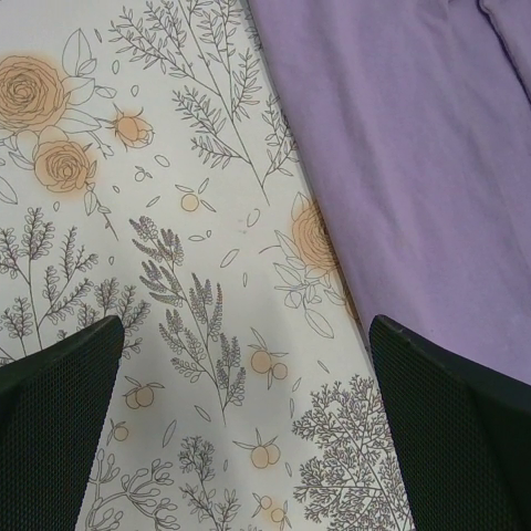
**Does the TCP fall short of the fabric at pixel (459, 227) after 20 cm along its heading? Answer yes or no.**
No.

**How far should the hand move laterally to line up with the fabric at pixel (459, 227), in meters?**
0.118 right

